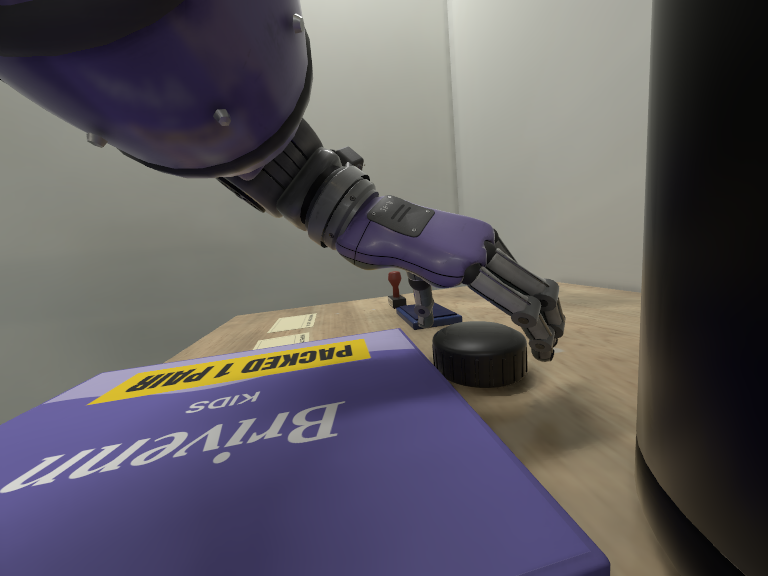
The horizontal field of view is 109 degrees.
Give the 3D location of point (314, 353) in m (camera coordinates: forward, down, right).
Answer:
(0.244, 0.058, -0.062)

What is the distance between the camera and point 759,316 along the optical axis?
5.9cm

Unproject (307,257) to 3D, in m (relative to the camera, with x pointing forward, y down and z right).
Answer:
(1.025, -0.114, -0.286)

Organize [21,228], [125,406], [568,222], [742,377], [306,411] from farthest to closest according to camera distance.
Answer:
[21,228], [568,222], [125,406], [306,411], [742,377]

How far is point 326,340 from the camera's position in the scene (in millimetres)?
277

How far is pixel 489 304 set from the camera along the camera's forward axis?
0.496 metres

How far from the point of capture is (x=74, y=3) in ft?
0.211

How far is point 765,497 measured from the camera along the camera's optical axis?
6.1cm

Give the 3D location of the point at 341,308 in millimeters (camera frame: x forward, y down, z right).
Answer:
(590, 44, -91)

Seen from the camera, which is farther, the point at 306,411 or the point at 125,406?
the point at 125,406

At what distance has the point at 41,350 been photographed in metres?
0.906

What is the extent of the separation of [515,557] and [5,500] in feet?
0.636

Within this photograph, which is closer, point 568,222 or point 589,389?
point 589,389

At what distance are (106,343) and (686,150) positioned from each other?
1.365 metres

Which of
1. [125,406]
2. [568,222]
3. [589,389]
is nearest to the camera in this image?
[125,406]

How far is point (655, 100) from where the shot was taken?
3.41 inches

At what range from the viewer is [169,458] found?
127 millimetres

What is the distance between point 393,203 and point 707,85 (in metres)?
0.151

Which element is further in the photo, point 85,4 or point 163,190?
point 163,190

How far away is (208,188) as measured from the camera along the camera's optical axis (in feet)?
3.075

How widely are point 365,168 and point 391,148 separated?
0.126 metres

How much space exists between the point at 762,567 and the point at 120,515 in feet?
0.612

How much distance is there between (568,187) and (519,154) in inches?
7.76
